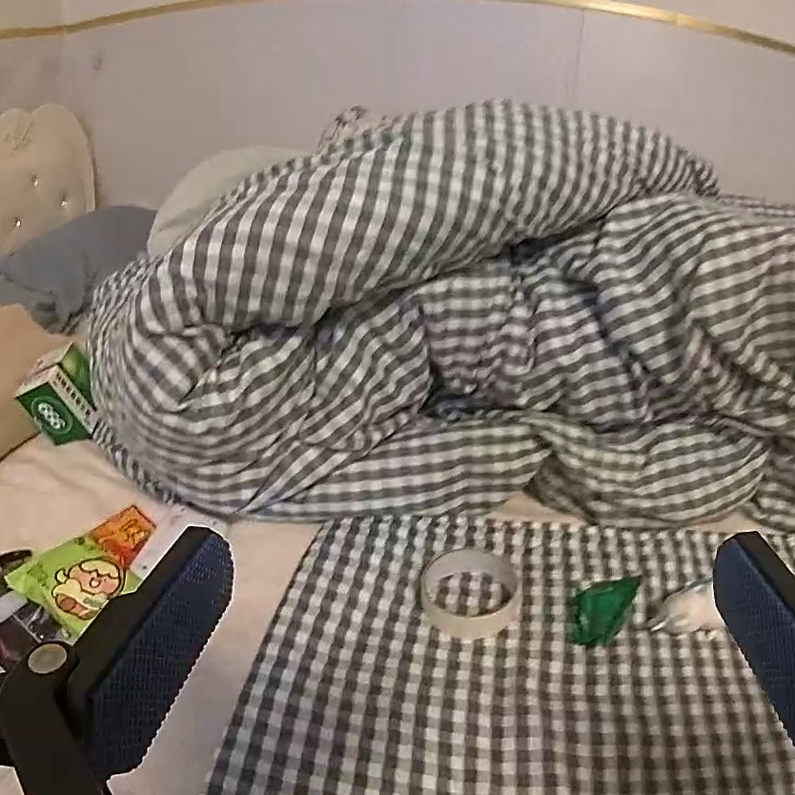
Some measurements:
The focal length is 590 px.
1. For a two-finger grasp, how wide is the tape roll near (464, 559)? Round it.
9 centimetres
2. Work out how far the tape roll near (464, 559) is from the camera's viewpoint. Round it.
51 centimetres
